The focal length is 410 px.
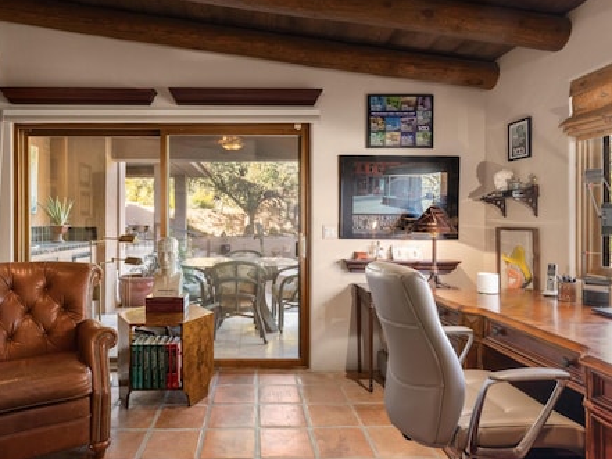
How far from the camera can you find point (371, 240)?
3565 mm

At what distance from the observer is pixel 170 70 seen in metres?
3.30

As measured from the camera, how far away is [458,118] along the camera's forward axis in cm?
362

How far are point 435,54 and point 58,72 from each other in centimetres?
307

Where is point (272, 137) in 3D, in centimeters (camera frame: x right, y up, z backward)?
(-30, 79, -351)

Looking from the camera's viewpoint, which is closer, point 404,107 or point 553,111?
point 553,111

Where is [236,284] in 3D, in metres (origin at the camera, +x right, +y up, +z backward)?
(-0.62, -0.48, -3.56)

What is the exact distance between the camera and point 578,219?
8.93 ft

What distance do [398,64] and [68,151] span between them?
2862 mm

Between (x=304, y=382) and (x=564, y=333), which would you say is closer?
(x=564, y=333)

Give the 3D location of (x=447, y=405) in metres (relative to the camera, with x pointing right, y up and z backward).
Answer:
(0.51, -0.65, -1.63)

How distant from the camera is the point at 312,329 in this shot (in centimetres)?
354

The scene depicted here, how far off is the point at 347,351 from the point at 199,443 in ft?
5.19

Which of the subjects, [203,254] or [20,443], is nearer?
[20,443]

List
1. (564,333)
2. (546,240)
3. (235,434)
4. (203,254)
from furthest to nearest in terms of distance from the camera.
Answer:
(203,254)
(546,240)
(235,434)
(564,333)

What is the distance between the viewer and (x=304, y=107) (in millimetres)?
3384

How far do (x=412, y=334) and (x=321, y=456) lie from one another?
1.08 metres

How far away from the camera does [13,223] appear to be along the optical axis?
322 cm

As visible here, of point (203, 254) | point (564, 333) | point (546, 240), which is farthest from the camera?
point (203, 254)

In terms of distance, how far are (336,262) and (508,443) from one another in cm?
199

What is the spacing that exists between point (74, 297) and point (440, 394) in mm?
2062

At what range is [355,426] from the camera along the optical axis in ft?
8.65

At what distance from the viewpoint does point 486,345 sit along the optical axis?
2.43 meters
